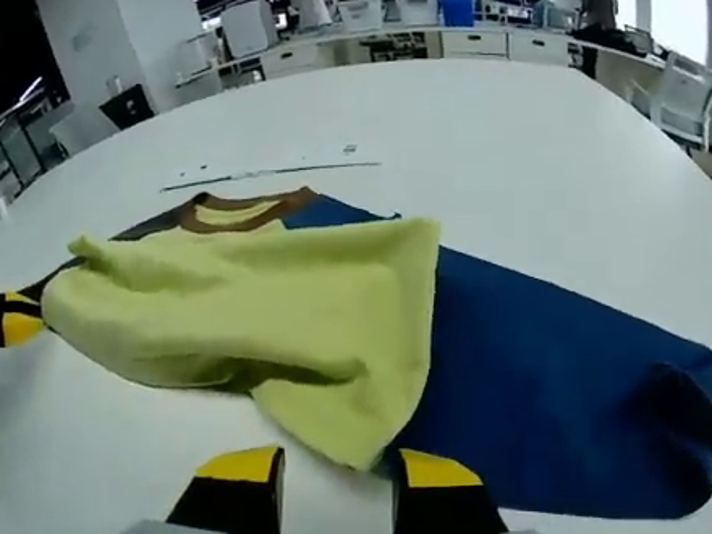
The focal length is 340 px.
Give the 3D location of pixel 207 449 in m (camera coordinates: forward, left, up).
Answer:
(0.141, 0.073, -0.090)

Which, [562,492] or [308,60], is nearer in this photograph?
[562,492]

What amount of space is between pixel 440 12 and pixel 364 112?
6.311ft

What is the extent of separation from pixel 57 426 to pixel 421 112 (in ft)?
1.71

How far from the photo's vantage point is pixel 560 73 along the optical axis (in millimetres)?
588

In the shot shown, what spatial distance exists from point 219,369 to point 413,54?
4560 millimetres

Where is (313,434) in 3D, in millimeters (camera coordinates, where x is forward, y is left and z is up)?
(133, 18, -72)

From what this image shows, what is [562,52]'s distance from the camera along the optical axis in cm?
151.3

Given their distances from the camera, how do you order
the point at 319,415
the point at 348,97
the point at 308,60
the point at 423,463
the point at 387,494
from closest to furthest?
the point at 423,463
the point at 387,494
the point at 319,415
the point at 348,97
the point at 308,60

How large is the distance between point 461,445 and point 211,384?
0.13m

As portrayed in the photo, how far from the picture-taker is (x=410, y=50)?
12.027ft

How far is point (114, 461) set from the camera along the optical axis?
13.6 centimetres

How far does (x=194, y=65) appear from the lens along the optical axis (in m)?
1.98

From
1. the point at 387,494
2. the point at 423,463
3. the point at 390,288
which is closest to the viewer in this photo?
the point at 423,463

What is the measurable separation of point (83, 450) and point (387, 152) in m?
0.37

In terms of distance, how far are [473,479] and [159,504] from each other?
0.15 m

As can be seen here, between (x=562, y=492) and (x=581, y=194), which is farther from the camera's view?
(x=581, y=194)

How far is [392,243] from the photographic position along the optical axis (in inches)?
7.28

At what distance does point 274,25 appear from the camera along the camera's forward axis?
1957mm

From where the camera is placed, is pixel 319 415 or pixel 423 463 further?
pixel 319 415

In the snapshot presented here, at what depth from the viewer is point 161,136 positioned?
661mm

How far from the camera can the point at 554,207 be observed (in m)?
0.24

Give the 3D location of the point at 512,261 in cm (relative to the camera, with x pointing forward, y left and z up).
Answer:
(20.4, -10.1, 0.5)
